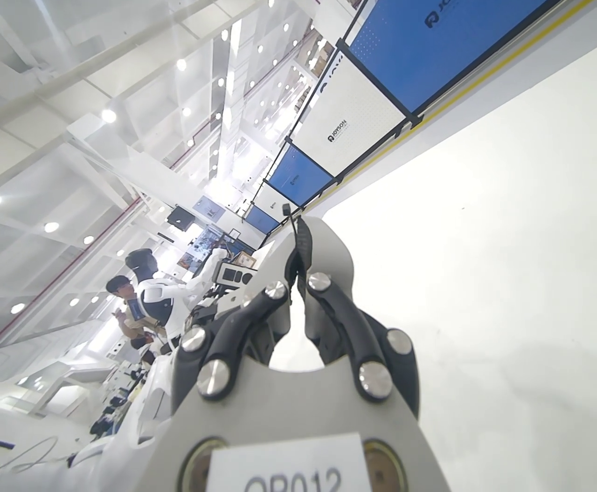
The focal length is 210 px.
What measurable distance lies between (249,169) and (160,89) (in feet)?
8.282

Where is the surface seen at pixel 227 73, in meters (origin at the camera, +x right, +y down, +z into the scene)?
(-1.763, -3.312, 4.379)

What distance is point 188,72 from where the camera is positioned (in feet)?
11.989

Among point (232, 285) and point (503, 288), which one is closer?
point (503, 288)

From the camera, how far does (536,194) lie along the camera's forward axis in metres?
0.229

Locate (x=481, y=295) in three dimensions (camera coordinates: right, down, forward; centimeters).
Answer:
(17.8, 6.8, 21.8)

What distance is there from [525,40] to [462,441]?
249.0cm

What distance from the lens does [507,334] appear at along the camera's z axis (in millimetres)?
183

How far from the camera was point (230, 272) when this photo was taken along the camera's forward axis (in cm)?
31.9

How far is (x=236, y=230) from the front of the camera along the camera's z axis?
162.00 inches

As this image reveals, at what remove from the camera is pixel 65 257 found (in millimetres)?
3886

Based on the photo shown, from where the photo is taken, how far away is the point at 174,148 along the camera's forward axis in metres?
4.377

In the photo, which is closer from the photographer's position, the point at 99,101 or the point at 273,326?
the point at 273,326

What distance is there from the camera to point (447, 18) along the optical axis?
1563mm

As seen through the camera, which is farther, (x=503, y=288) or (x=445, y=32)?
(x=445, y=32)

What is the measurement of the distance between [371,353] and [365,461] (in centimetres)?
2.2

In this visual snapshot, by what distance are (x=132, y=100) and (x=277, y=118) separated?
3252 millimetres

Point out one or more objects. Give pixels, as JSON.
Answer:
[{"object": "zip tie", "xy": [288, 209]}]
